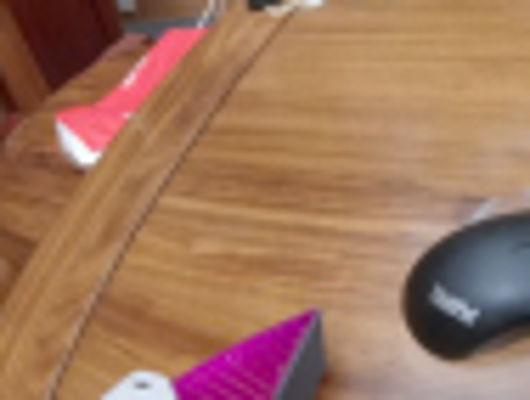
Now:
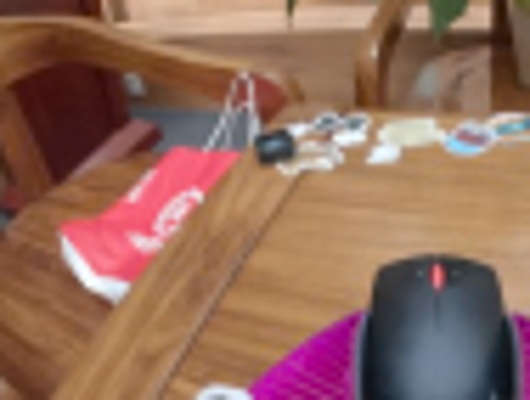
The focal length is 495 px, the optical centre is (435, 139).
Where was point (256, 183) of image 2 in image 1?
[245, 25]
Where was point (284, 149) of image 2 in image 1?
out of view
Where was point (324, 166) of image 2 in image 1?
[312, 4]
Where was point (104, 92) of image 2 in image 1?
[94, 9]
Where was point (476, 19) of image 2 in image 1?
out of view
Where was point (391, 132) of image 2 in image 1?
out of view
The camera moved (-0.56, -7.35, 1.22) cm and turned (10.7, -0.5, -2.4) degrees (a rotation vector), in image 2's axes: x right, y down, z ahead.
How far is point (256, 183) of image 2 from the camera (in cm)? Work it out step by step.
Match in image 1: (245, 25)
Lens distortion: too large to triangulate
Estimated depth ≈ 44.6 cm
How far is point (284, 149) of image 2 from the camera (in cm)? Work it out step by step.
Match in image 1: out of view, so can't triangulate
Estimated depth ≈ 47.8 cm
